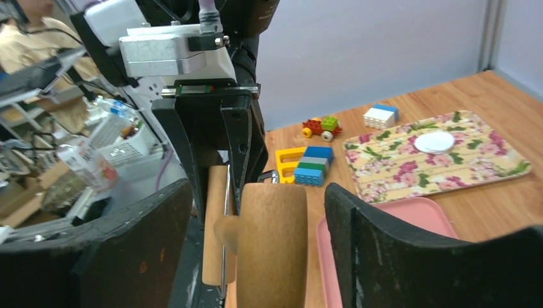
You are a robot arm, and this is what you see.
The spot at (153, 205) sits 10.0 centimetres from the camera.
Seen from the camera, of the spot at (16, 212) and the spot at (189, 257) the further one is the spot at (16, 212).
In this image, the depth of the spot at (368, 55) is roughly 77.3 centimetres.
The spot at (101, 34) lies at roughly 40.9 centimetres from the camera.
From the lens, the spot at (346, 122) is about 76.2 centimetres away.
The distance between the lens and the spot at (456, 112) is 64.5 centimetres.
